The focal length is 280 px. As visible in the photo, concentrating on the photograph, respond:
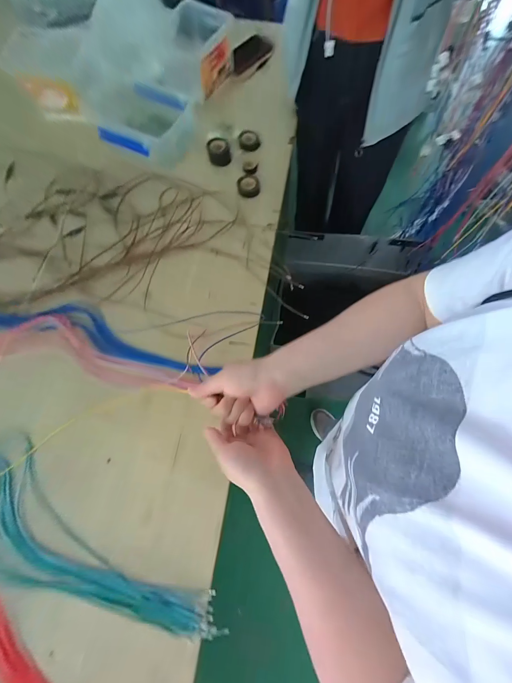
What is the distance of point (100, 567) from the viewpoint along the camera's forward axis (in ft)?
1.609

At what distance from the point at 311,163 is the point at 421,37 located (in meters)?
0.426

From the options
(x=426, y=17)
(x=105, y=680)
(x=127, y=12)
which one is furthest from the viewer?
(x=127, y=12)

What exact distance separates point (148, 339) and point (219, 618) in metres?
0.518

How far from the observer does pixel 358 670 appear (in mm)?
209

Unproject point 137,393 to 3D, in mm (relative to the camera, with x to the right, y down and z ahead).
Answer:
(-232, 108, 583)

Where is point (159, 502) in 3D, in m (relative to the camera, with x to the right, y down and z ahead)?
(-0.172, 0.295, 0.517)

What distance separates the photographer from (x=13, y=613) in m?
0.487

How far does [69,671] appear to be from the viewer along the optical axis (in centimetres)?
44.5

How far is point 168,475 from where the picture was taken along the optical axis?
1.765 feet

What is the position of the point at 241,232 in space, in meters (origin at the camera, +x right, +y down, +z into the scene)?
(-0.028, -0.252, 0.678)

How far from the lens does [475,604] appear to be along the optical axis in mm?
116

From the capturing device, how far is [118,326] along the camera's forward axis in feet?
2.085

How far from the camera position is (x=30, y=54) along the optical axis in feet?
2.510

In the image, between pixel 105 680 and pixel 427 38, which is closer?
pixel 105 680

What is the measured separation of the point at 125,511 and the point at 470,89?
3.758ft

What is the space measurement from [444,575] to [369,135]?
108.1 centimetres

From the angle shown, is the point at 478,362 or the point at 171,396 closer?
the point at 478,362

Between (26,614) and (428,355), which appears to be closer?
(428,355)

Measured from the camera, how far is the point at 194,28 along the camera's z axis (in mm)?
834

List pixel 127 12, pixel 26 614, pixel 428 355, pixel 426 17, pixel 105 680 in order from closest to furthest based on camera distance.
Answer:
pixel 428 355 → pixel 105 680 → pixel 26 614 → pixel 426 17 → pixel 127 12

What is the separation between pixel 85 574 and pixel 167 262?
2.041ft

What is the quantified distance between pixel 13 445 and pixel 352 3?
1.034 metres
